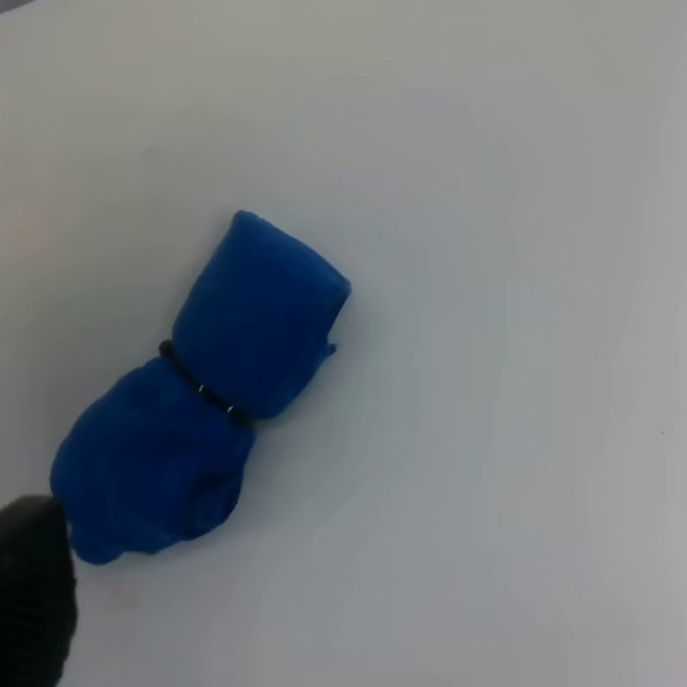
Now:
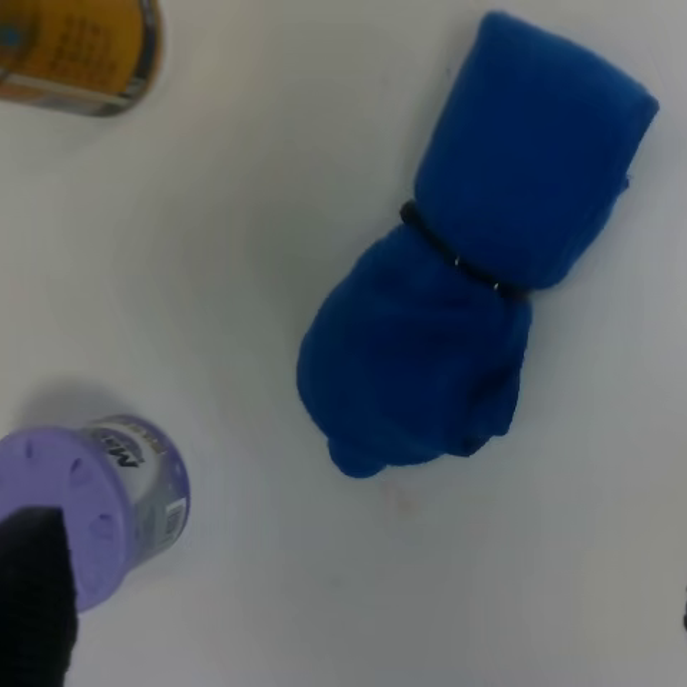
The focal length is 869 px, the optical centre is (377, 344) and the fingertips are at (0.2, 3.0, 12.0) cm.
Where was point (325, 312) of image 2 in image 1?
[84, 419]
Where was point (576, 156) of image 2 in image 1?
[291, 317]
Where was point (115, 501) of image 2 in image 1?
out of view
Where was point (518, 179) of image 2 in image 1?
[250, 329]
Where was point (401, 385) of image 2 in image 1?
[142, 477]
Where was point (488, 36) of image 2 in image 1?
[236, 226]
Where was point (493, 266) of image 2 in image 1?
[226, 392]
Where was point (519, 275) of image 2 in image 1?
[246, 402]
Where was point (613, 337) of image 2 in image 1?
[318, 465]
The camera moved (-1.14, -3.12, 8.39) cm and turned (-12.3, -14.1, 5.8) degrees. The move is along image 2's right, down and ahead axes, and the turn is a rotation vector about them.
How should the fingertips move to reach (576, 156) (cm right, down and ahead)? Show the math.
Match in image 1: (291, 317)
Lens distortion: small
Corrected for the turn = (291, 317) rotated by (12.3, 14.1, -5.8) degrees = (495, 123)
Shift in x = 495 - 576 = -81 px
Pixels from centre = 495 - 377 = 118 px
Depth = (focal length * move right - pixels from centre * move ahead) / shift = (869 * (-1.14) - 118 * 8.39) / (-81) = (-990.66 - 990.02) / (-81) = -1980.68 / (-81) = 24.5 cm
Right of the camera = (x - centre x) * depth / focal length = (576 - 377) * 24.5 / 869 = 5.6 cm
Down from the camera = (y - centre y) * depth / focal length = (156 - 344) * 24.5 / 869 = -5.3 cm
Offset = (right, down, depth) - fingertips = (5.6, -5.3, 24.5) - (0.2, 3.0, 12.0) = (5.4, -8.3, 12.5) cm
Would the fingertips close on that exact spot? no
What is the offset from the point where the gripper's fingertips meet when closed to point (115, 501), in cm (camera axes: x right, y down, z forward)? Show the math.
Match in image 1: out of view, so can't triangulate
Depth by eye ~ 32.7 cm
Right of the camera = (x - centre x) * depth / focal length = (115 - 377) * 32.7 / 869 = -9.9 cm
Down from the camera = (y - centre y) * depth / focal length = (501 - 344) * 32.7 / 869 = 5.9 cm
Offset = (right, down, depth) - fingertips = (-9.9, 5.9, 32.7) - (0.2, 3.0, 12.0) = (-10.1, 2.9, 20.7) cm
Would the fingertips close on that exact spot? no
